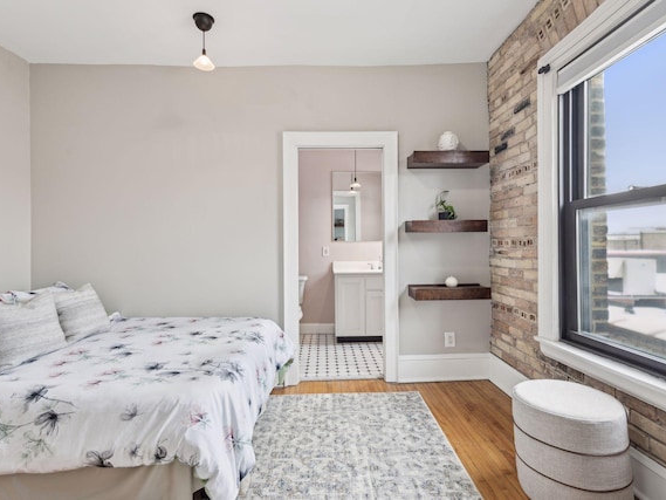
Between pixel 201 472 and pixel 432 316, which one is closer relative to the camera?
pixel 201 472

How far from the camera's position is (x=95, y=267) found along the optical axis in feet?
9.85

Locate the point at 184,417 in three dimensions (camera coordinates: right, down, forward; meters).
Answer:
(-0.58, 0.66, 1.43)

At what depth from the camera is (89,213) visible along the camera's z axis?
3.00 meters

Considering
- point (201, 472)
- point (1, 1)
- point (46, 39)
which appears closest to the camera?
point (201, 472)

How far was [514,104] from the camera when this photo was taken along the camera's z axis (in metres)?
2.70

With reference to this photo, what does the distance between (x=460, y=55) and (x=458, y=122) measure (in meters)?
0.51

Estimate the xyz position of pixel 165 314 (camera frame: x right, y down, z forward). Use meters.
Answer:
(-1.40, 0.54, 3.03)

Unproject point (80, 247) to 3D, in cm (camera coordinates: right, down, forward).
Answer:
(-209, -2, 300)

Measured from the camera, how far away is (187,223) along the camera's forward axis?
119 inches

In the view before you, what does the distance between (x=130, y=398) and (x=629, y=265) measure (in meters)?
2.38

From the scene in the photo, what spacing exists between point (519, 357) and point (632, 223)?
51.0 inches

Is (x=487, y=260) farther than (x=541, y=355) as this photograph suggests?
Yes

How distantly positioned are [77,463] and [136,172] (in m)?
2.25

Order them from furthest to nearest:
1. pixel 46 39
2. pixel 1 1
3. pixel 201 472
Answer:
pixel 46 39 > pixel 1 1 > pixel 201 472

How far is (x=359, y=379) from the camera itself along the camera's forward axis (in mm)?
3162

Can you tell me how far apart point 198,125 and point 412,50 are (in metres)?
1.83

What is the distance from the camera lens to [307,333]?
482cm

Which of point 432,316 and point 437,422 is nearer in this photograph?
point 437,422

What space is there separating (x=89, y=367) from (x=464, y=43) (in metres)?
3.24

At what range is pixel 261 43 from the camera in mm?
2708

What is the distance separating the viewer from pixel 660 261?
1.66 m

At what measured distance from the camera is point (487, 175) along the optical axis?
3.12 meters
